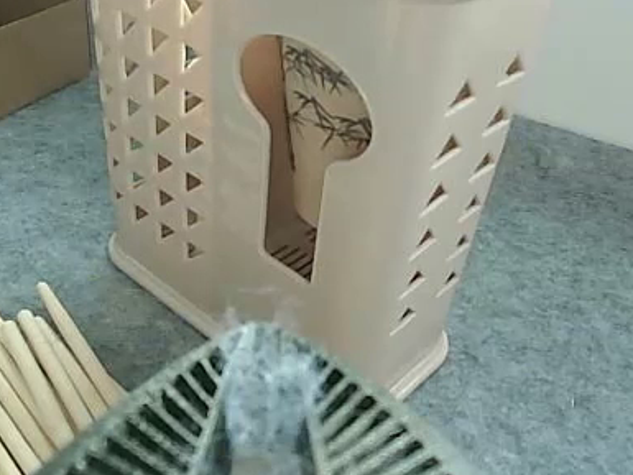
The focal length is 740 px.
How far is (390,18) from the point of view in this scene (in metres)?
0.17

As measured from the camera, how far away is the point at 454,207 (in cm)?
22.5

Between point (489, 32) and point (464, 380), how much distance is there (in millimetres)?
149

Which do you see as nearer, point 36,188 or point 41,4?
point 36,188

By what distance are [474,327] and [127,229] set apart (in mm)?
148

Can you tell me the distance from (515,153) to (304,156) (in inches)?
9.46

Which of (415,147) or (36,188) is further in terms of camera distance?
(36,188)

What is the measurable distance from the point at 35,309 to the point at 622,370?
0.23 meters

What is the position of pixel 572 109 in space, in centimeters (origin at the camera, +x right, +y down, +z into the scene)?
(15.6, -7.8, 44.9)

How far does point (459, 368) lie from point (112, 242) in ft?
0.50

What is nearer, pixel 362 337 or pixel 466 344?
pixel 362 337

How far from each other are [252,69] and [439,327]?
123 millimetres

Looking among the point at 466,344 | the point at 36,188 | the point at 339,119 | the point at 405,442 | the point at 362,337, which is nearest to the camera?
the point at 405,442

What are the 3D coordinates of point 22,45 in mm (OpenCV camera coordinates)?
(-154, -101, 384)

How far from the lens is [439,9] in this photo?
164mm

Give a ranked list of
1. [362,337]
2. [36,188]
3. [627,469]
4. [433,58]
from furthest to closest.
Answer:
1. [36,188]
2. [627,469]
3. [362,337]
4. [433,58]

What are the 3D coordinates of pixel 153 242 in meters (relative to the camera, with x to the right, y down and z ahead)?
(-0.064, 0.002, 0.290)

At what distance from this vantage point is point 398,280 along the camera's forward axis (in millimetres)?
223

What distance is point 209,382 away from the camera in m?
0.11

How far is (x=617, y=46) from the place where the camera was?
42.0cm

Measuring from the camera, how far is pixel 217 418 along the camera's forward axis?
4.15 inches

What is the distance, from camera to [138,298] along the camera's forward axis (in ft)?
0.98

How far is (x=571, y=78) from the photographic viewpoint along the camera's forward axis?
440 millimetres
